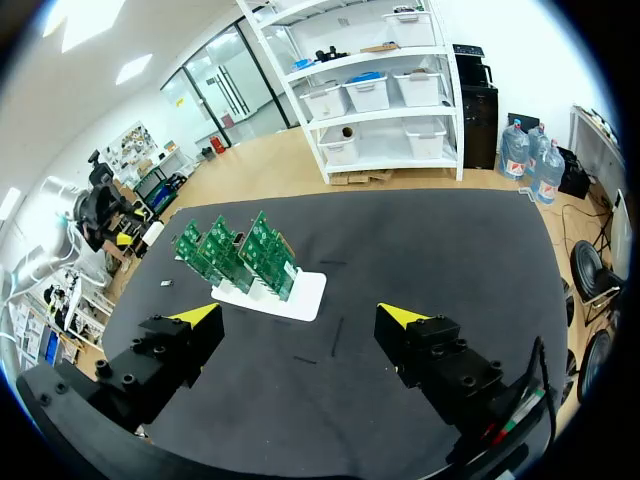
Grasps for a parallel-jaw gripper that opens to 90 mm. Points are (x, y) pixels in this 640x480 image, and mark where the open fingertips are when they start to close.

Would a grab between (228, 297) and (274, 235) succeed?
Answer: No

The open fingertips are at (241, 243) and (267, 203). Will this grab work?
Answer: No

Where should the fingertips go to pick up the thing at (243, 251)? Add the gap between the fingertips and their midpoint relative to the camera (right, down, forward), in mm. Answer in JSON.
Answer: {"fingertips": [[244, 272], [273, 222]], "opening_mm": 74, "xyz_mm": [-55, 15, 244]}

